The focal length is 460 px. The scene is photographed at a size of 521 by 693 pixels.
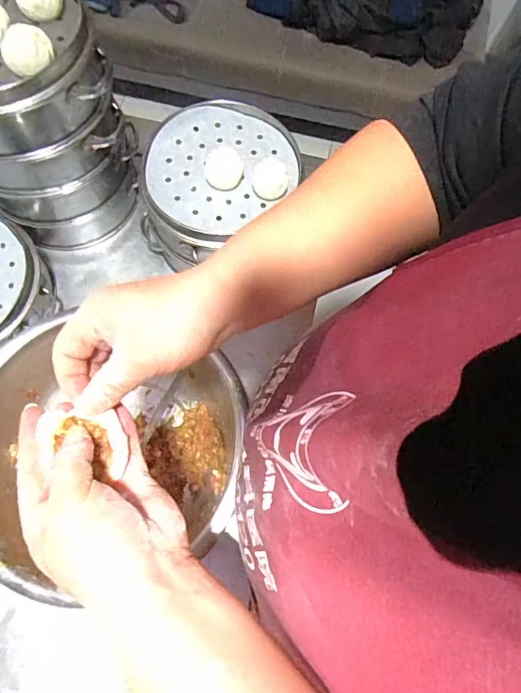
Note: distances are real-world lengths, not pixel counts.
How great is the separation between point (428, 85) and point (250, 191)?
1.15m

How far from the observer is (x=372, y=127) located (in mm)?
320

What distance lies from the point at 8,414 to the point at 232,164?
381mm

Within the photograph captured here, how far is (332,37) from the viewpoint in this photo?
4.608 ft

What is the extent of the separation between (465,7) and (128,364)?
174.8 cm

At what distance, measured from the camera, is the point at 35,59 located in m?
0.41

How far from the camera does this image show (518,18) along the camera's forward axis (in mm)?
1584

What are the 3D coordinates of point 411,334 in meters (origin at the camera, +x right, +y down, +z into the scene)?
(0.075, -0.006, 0.231)

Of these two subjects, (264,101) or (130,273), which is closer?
(130,273)

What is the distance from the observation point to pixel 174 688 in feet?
0.78

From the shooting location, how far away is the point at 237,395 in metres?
0.48

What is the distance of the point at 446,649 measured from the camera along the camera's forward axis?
0.554ft

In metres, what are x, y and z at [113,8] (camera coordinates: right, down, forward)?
(-0.451, -1.041, 1.414)

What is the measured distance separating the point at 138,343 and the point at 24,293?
13.72 inches

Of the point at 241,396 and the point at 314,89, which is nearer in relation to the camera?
the point at 241,396

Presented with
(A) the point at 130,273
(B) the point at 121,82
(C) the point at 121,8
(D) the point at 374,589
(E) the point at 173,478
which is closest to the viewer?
(D) the point at 374,589

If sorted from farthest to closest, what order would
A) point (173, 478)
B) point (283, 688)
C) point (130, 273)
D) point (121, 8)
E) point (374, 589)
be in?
point (121, 8)
point (130, 273)
point (173, 478)
point (283, 688)
point (374, 589)

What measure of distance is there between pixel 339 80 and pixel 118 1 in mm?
724

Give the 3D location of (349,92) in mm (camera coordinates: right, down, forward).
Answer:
(272, -777, 1409)

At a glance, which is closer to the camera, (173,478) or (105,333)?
(105,333)

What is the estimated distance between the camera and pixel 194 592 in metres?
0.26

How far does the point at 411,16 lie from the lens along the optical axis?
1.39 m

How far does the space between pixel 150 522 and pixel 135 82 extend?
180.8cm
